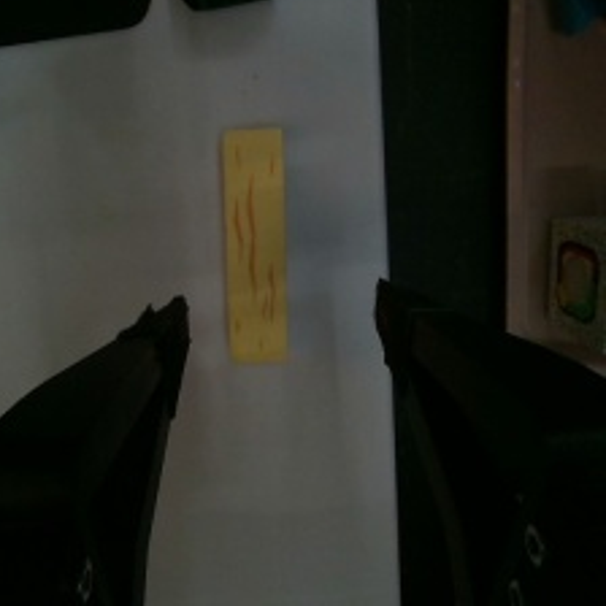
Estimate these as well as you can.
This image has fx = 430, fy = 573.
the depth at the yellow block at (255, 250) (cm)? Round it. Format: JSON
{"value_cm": 20}
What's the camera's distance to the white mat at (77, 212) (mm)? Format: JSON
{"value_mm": 201}
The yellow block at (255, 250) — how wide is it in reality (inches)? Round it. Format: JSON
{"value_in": 1}
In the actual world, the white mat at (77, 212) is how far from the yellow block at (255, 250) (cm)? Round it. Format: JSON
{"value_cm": 9}
